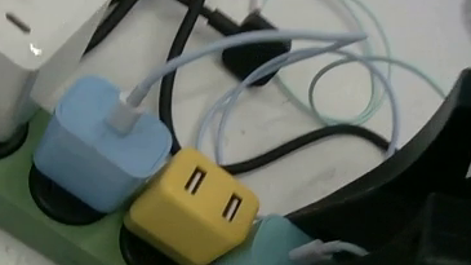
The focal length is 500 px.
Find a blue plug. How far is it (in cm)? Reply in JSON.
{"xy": [96, 163], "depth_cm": 18.5}
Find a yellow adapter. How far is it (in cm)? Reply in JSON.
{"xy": [194, 212], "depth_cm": 19.0}
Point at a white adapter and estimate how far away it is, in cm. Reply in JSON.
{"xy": [25, 29], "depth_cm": 16.3}
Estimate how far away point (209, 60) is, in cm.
32.0
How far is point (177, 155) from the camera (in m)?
0.194
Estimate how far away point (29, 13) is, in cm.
16.5
